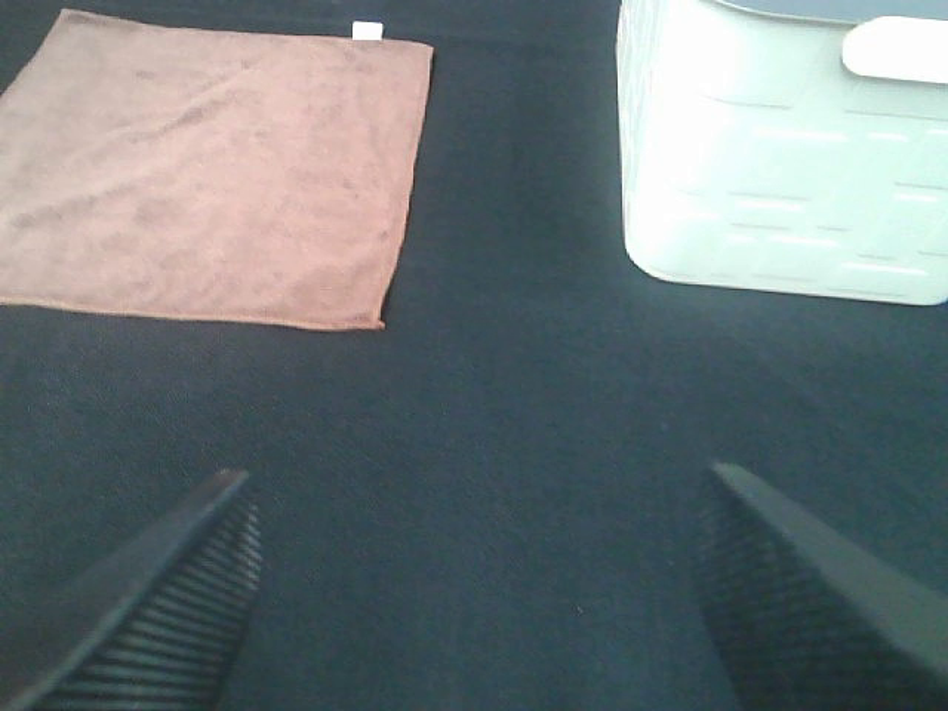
<question>Depth to the bin at 785,148, please. (Unit: meters) Format: JSON</question>
<answer>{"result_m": 0.365}</answer>
<question>L/R offset to the bin at 785,148 from the tips (meters)? Format: JSON Positive means left.</question>
<answer>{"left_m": -0.158}</answer>
